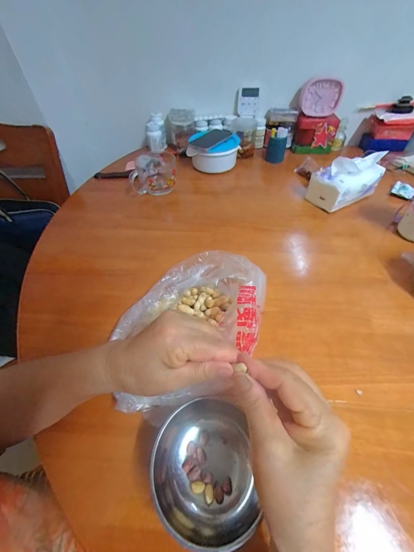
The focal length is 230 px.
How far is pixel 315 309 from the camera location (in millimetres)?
406

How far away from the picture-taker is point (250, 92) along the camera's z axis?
83.7 cm

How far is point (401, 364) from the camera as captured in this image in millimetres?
343

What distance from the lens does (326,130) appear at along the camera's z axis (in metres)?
0.798

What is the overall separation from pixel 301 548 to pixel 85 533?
0.221m

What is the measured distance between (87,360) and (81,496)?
0.154 meters

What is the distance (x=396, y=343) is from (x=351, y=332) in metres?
0.065

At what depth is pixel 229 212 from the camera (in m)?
0.592

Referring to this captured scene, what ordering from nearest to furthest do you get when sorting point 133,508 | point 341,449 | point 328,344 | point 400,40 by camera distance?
point 341,449
point 133,508
point 328,344
point 400,40

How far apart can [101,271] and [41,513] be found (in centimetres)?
34.6

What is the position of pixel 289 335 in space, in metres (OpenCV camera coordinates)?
(0.133, 0.095, 0.375)

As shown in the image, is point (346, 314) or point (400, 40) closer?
point (346, 314)

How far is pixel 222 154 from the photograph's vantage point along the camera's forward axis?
2.340ft

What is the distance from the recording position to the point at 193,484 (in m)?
0.246

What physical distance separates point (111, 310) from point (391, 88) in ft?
5.313

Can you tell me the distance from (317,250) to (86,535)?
21.70 inches

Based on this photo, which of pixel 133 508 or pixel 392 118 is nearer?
pixel 133 508

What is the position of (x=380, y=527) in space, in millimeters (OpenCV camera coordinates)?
(177, 256, 239)

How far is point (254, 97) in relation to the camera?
83.4cm

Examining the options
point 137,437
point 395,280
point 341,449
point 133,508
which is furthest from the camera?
point 395,280

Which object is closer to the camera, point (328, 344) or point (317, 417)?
point (317, 417)

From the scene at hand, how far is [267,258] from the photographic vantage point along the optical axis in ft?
1.606

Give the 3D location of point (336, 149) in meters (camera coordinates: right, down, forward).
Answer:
(0.472, -0.461, 0.856)
